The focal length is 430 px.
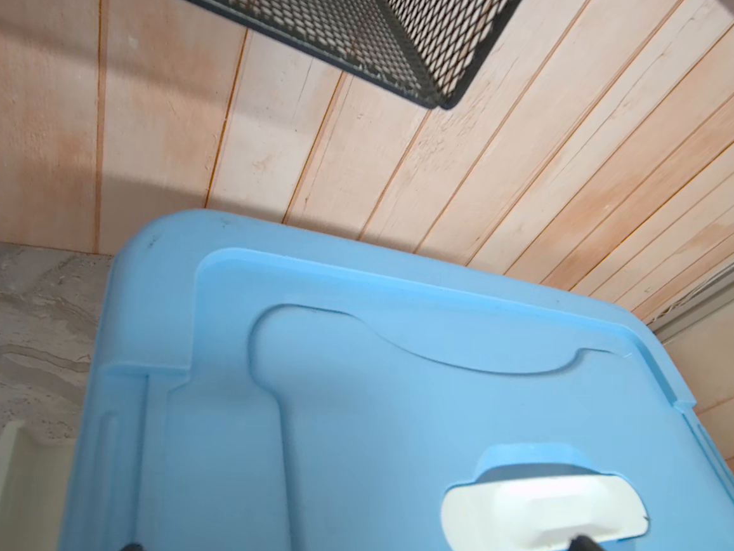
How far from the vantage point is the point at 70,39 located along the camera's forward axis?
0.243 metres

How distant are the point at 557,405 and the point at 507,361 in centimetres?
3.0

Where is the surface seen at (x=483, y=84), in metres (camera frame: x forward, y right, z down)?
(0.339, 0.087, -0.132)

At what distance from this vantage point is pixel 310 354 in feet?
0.506

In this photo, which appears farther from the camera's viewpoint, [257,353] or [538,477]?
[538,477]

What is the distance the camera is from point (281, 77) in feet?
0.955

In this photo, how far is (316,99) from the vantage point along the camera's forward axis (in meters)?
0.309

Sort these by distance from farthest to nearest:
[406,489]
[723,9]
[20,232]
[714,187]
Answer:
[714,187], [723,9], [20,232], [406,489]

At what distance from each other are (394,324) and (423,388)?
29mm

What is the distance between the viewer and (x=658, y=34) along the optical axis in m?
0.352

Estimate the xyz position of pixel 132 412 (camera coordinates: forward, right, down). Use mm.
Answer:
(114, -66, 36)

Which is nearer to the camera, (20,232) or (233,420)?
(233,420)

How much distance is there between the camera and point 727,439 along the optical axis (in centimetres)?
67.0

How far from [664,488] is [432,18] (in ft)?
0.731

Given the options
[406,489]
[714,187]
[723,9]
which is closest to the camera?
[406,489]

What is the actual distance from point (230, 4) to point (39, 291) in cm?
28.6

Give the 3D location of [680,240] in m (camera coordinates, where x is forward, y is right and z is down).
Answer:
(0.588, 0.418, -0.040)

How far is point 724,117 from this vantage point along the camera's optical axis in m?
0.439

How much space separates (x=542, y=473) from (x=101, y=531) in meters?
0.155

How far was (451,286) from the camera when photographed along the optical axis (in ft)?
0.704

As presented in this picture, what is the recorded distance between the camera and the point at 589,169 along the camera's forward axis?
0.440m

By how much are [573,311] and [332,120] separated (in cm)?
20.6
